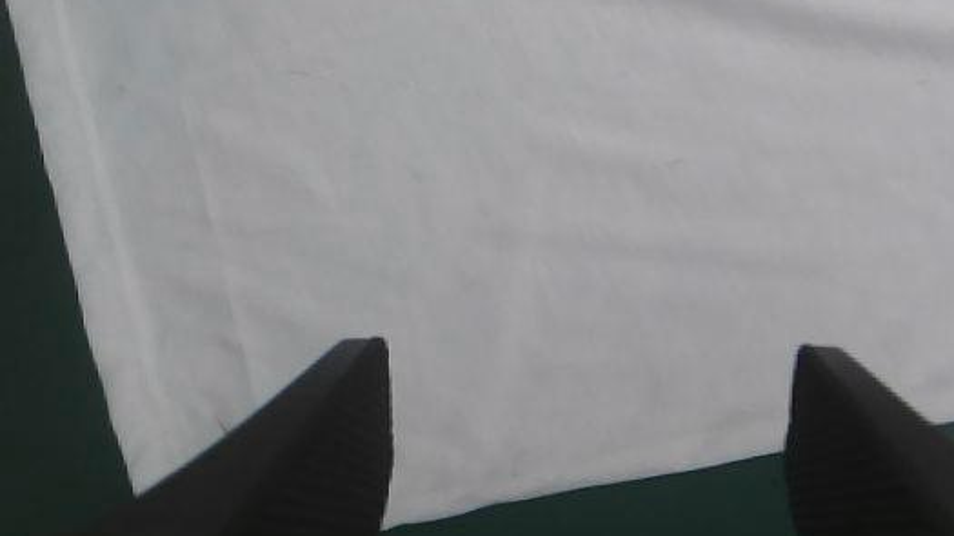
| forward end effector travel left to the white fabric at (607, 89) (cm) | 16.1 |
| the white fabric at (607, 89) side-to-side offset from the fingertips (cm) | right: 0.7 |
